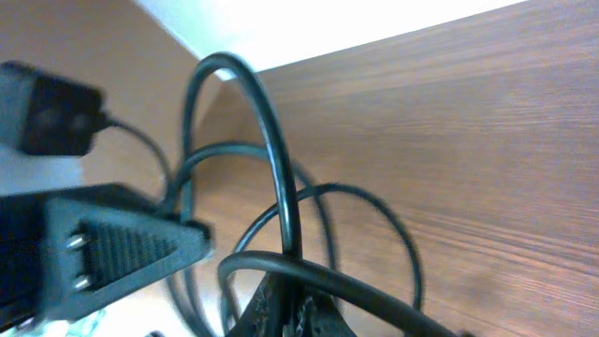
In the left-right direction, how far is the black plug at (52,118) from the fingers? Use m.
0.129 left
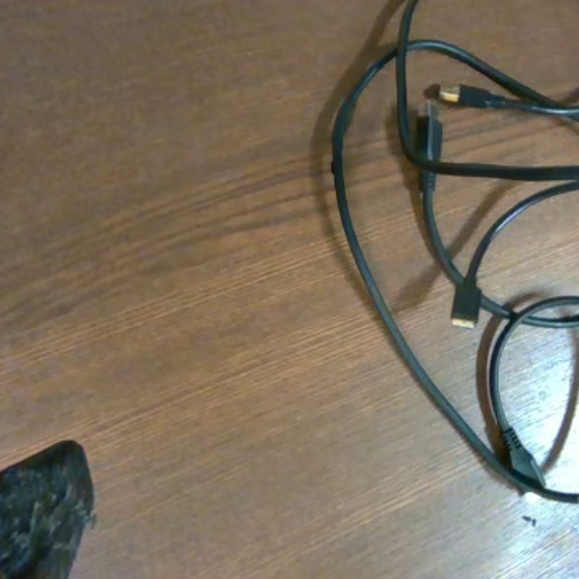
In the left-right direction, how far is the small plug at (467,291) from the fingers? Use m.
0.070 right
